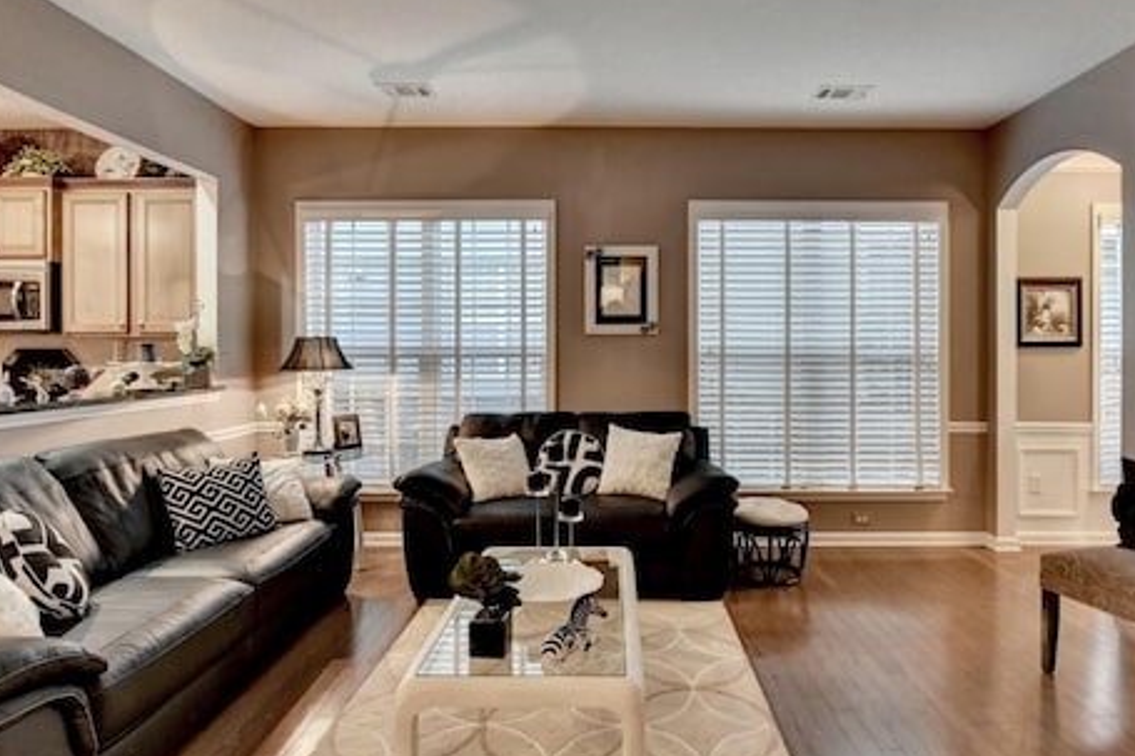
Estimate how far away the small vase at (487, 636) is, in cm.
237.3
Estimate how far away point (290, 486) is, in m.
3.994
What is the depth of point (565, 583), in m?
3.018
